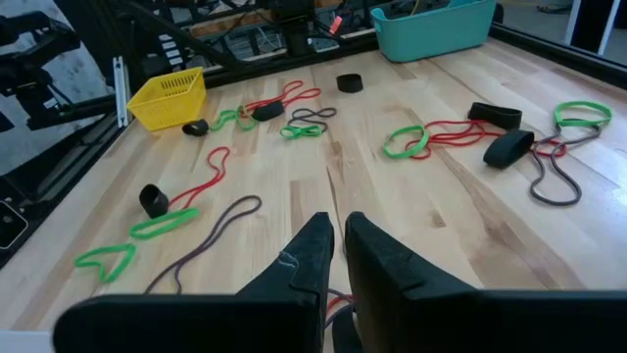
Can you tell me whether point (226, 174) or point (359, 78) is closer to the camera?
That would be point (226, 174).
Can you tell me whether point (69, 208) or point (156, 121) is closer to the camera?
That would be point (69, 208).
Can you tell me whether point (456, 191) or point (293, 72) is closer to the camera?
That would be point (456, 191).
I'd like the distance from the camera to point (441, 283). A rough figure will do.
It's about 6 cm away.
